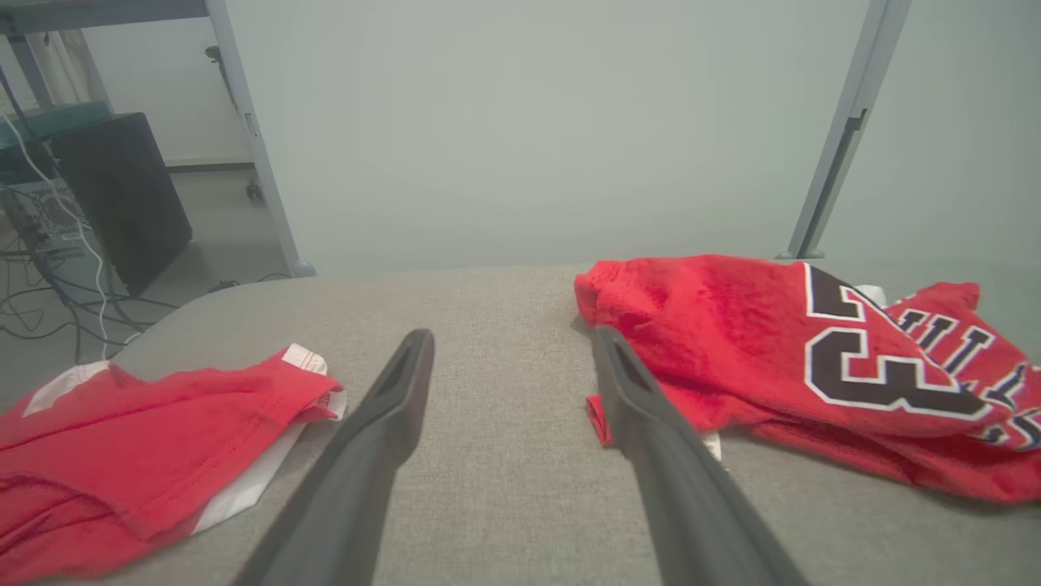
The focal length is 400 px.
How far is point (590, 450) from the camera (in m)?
0.23
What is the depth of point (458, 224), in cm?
74.1
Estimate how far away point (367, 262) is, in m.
0.78
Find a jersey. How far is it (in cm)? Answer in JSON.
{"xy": [895, 389], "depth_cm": 19.6}
